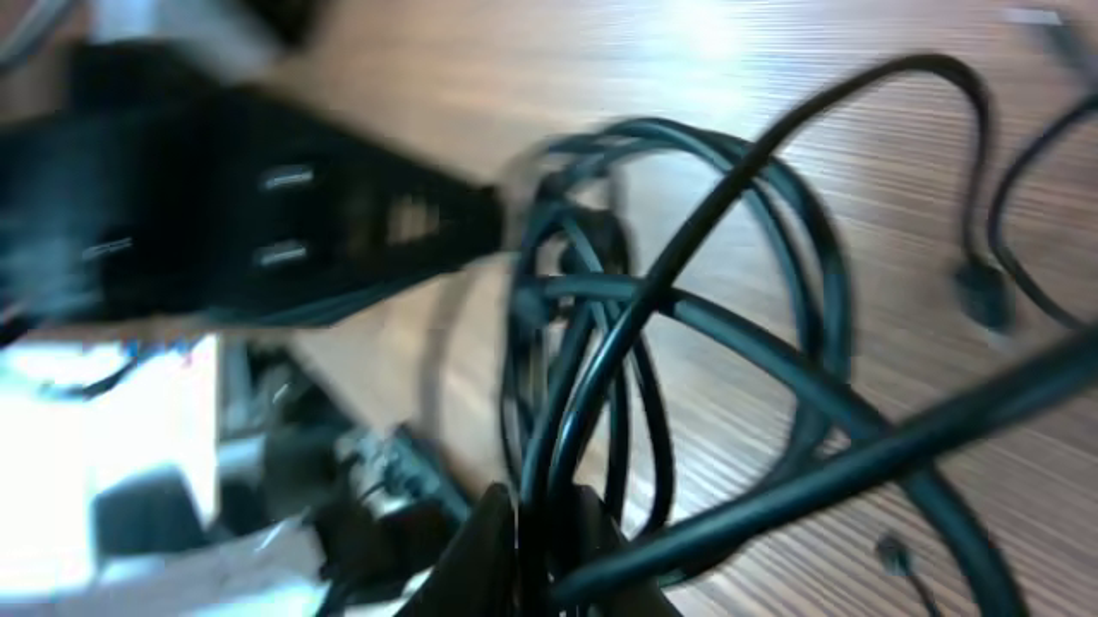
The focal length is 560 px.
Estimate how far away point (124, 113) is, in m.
0.124
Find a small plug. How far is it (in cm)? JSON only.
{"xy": [985, 297], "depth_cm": 24.0}
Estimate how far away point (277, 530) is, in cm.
42.8
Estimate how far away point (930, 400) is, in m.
0.259
